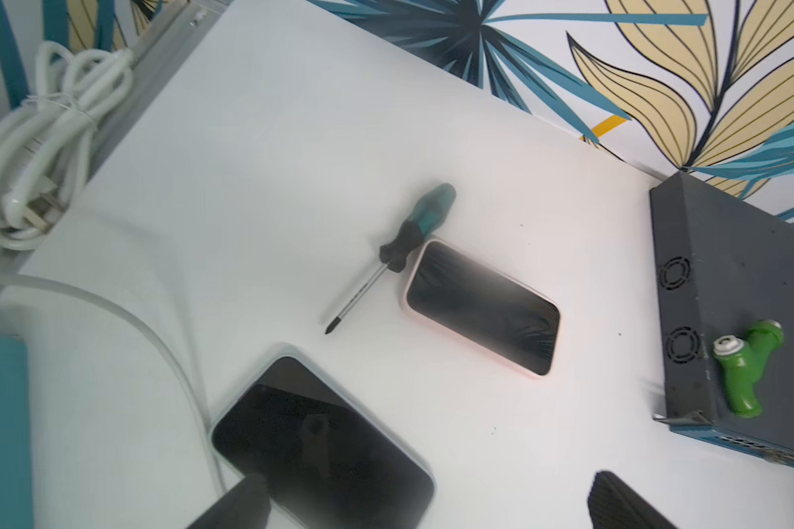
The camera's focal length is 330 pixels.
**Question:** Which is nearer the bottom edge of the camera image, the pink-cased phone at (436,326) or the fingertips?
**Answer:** The fingertips are closer to the bottom edge than the pink-cased phone at (436,326).

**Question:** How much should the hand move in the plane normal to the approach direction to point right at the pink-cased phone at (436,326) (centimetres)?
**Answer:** The sideways and vertical offset from the gripper's axis to the pink-cased phone at (436,326) is 0.8 cm to the right and 6.3 cm down.

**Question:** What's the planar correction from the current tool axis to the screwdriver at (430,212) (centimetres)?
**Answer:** To line the gripper up with the screwdriver, it should move 0.2 cm to the right and 1.7 cm up.

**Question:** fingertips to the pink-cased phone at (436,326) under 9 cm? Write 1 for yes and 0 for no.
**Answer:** 0

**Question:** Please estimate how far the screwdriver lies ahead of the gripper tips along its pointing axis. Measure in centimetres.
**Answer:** In the pointing direction, the distance still to close between the jaws and the screwdriver is 23.3 cm.

